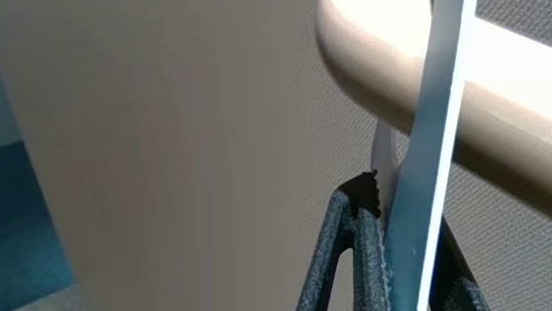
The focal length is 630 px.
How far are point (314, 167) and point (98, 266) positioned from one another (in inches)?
24.38

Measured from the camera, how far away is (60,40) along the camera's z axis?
534 millimetres

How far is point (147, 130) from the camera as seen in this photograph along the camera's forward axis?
0.436 metres

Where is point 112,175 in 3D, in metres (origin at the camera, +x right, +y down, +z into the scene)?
(-0.142, 0.018, 0.564)

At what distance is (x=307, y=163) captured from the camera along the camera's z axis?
0.268m

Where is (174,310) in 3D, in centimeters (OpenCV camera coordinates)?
(-9.2, 14.1, 57.1)

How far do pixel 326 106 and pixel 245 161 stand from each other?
91 mm

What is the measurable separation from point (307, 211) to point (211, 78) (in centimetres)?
8.3

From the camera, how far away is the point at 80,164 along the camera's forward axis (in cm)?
66.3

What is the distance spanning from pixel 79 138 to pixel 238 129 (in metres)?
0.344

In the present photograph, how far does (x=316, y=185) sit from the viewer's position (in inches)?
10.66

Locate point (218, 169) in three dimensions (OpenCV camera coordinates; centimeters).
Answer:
(-3.2, 0.8, 35.6)

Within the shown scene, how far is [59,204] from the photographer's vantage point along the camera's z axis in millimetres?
877

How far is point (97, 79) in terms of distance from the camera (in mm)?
491

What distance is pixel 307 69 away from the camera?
0.243 metres

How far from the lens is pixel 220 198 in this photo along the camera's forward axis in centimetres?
37.1
